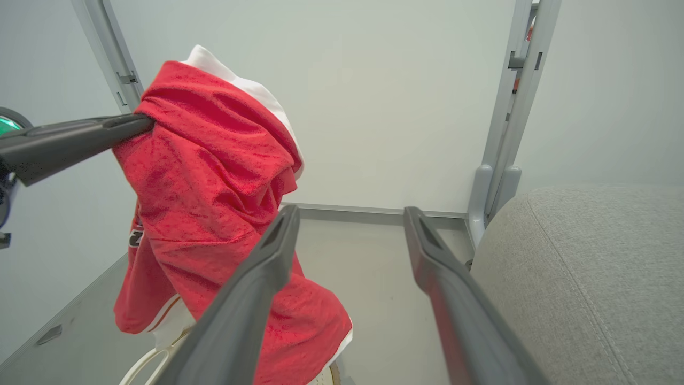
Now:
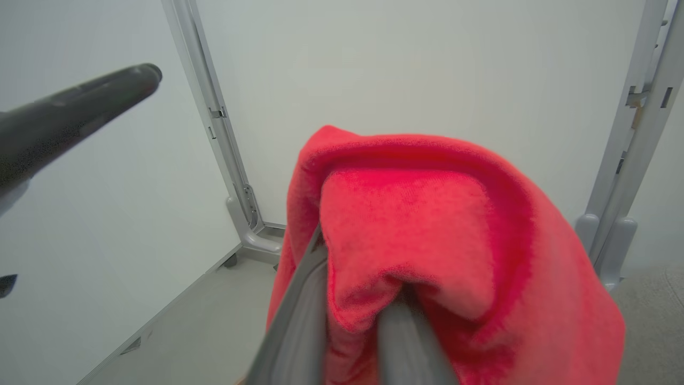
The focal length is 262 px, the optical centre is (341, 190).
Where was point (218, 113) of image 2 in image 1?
[128, 79]
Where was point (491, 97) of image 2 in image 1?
[402, 62]
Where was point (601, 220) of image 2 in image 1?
[494, 170]
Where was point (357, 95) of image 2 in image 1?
[280, 59]
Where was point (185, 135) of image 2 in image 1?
[90, 101]
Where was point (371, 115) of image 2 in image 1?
[295, 79]
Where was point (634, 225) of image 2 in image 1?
[518, 172]
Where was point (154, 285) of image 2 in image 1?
[69, 268]
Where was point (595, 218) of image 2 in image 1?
[489, 168]
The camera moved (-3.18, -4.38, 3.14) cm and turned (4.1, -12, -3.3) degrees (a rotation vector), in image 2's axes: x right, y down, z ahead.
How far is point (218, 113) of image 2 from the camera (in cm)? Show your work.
Same point in image 1: (128, 79)
Lens distortion: too large to triangulate
Estimated depth ≈ 75.5 cm
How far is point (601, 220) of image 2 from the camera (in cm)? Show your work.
Same point in image 1: (494, 170)
Lens distortion: too large to triangulate
Estimated depth ≈ 51.7 cm
